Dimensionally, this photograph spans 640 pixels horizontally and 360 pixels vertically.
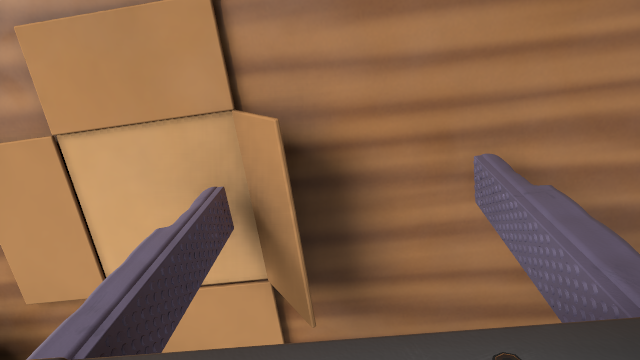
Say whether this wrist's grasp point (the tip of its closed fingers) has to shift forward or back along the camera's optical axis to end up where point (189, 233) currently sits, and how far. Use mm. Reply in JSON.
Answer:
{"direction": "back", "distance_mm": 43}

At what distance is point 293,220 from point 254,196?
0.046 meters

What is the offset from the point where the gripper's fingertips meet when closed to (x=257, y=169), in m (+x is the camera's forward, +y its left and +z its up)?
(-0.006, 0.044, 0.012)

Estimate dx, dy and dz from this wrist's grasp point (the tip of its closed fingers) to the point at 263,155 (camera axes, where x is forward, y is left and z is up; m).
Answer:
(-0.019, 0.039, 0.018)

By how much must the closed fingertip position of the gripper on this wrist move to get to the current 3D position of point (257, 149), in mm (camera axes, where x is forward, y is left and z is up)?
(-14, 42, 21)

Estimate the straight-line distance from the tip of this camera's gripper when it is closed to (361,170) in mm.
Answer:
21

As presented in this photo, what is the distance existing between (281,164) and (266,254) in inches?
2.99

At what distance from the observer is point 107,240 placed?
243 mm

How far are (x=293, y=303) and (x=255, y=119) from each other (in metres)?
0.094

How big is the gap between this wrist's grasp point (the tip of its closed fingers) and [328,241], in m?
0.042

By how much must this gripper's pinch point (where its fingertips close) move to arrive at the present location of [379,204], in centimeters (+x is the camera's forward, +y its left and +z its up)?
(2.1, -1.9, -0.6)

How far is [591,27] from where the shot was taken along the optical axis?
194mm

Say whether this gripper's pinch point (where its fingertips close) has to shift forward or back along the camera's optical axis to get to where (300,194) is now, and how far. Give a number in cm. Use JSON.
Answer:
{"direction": "forward", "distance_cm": 2.2}

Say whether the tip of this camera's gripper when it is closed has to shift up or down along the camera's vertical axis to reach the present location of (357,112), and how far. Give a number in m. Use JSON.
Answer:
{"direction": "up", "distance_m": 0.041}

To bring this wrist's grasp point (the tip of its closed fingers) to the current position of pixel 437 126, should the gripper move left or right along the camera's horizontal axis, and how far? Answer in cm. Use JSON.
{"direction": "right", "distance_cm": 4.6}

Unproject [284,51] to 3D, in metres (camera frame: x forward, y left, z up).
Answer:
(0.206, 0.017, 0.063)

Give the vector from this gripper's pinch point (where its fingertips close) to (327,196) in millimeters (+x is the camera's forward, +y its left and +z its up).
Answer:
(21, 10, -2)

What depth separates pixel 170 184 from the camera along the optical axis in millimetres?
229

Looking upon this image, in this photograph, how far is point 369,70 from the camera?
206 millimetres

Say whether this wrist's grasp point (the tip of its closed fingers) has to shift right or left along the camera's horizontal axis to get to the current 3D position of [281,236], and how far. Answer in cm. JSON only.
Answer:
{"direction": "left", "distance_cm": 3.2}
